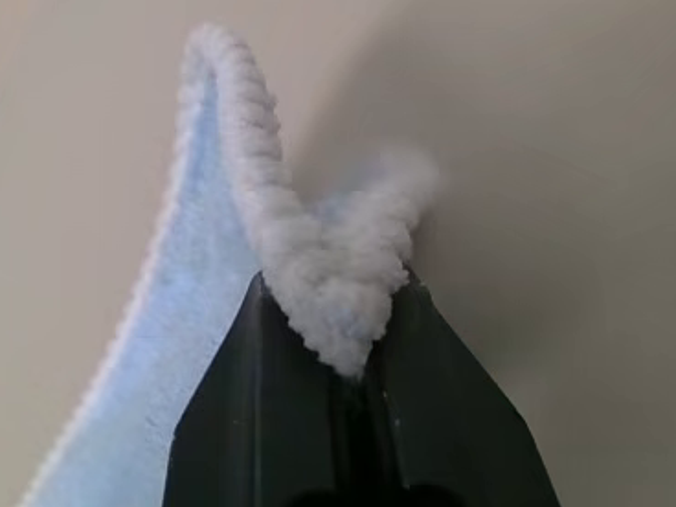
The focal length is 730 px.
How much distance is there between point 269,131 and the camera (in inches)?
3.77

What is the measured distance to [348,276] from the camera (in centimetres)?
7.6

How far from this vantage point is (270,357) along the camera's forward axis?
6.7 centimetres

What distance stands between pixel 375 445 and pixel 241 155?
0.139ft

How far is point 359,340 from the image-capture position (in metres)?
0.070

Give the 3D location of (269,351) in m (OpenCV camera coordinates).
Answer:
(-0.007, 0.009, 0.068)

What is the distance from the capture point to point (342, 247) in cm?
8.2

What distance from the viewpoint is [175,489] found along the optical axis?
6.1cm

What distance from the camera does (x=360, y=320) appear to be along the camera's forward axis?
0.070 metres

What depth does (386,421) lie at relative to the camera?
0.065m

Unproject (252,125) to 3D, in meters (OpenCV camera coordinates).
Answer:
(-0.011, -0.017, 0.095)

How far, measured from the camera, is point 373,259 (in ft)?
0.262

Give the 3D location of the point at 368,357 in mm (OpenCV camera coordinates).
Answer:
(3, 10, 70)
